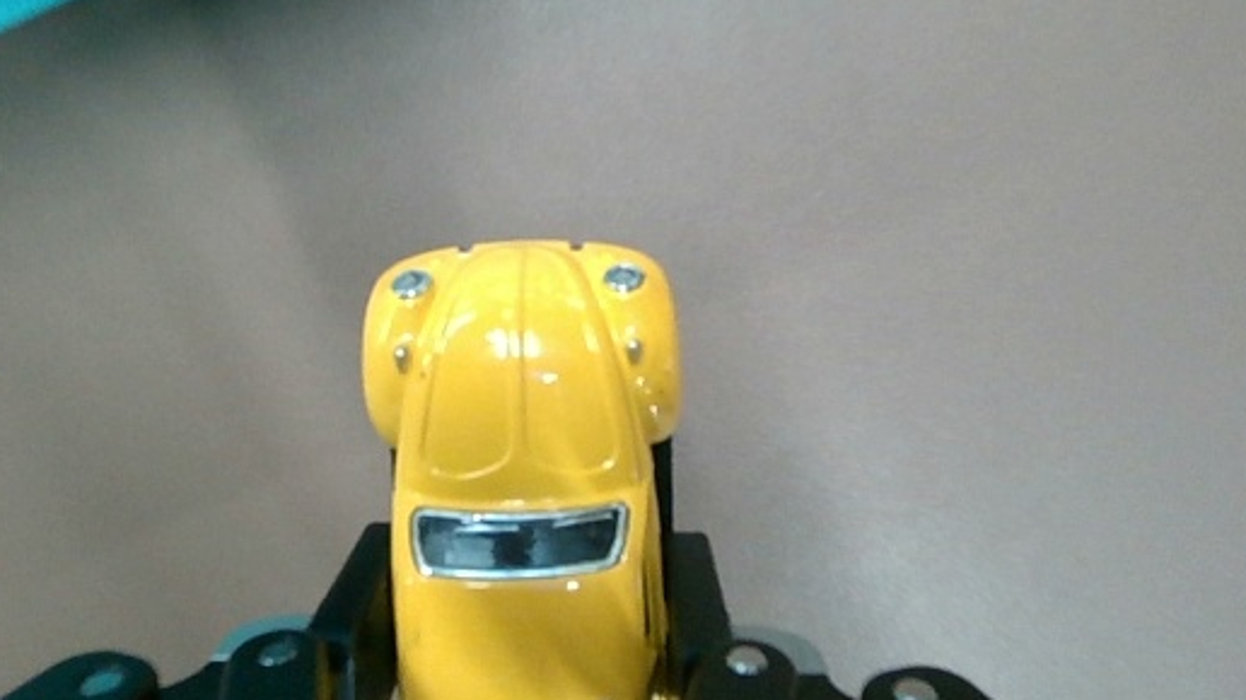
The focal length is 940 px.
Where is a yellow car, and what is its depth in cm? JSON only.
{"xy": [520, 360], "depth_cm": 13.2}
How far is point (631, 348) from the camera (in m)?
0.139
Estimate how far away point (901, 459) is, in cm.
29.7
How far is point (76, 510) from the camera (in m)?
0.302
